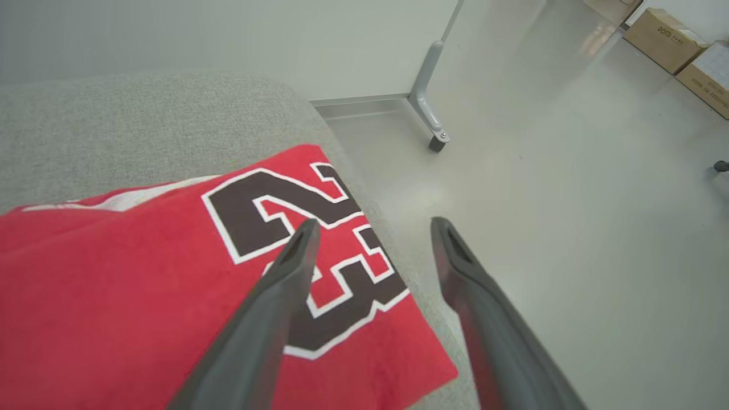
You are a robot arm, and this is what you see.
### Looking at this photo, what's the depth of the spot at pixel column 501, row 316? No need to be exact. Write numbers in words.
sixty-five millimetres

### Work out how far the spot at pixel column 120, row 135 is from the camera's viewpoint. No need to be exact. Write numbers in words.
two hundred six millimetres

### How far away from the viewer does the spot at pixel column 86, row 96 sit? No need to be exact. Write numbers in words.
two hundred twenty-four millimetres

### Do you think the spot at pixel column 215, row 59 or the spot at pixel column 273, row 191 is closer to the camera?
the spot at pixel column 273, row 191

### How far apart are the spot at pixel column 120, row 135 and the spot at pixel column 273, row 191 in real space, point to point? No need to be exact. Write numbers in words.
one hundred forty-two millimetres

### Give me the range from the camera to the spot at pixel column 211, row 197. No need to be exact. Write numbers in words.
one hundred fifty-two millimetres

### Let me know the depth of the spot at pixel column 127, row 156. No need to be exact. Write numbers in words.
one hundred ninety-six millimetres

